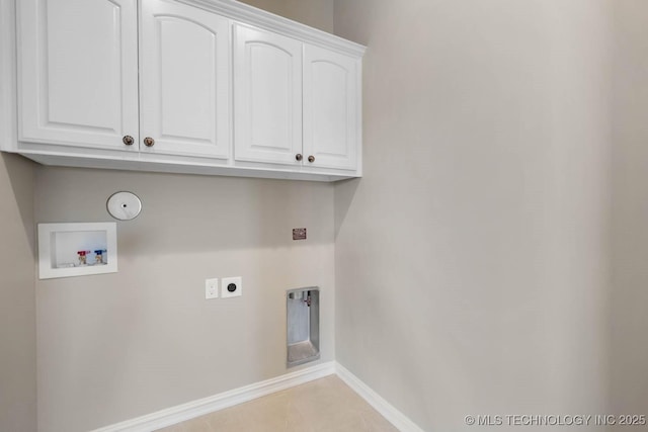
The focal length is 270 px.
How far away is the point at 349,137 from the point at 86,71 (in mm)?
1313

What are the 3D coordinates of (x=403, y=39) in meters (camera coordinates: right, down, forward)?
(0.44, -0.97, 1.49)

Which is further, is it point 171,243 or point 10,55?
point 171,243

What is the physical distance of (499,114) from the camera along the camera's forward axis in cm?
106

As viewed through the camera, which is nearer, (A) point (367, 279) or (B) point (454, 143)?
(B) point (454, 143)

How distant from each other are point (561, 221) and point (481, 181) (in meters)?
0.31

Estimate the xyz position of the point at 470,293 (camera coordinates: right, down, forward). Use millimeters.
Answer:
(643, 343, 1184)

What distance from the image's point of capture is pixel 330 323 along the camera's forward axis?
83.3 inches

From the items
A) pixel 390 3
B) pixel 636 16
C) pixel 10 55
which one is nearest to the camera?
pixel 636 16

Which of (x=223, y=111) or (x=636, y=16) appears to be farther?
(x=223, y=111)

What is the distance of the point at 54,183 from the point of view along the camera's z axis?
1.32 meters

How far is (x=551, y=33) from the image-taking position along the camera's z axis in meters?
0.91

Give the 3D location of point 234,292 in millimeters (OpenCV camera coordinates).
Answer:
(-585, 502, 1758)

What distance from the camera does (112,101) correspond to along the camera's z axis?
114cm

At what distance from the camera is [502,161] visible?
1.05 meters

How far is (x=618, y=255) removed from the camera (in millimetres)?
802

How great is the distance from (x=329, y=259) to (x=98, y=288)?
1409 millimetres

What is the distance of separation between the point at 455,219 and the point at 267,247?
119 centimetres

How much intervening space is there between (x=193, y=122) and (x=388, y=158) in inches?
41.6

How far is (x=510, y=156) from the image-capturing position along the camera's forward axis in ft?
3.37

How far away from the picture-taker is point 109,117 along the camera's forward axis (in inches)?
44.5

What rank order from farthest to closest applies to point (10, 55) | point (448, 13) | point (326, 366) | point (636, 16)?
point (326, 366) → point (448, 13) → point (10, 55) → point (636, 16)

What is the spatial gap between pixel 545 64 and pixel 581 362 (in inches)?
39.5
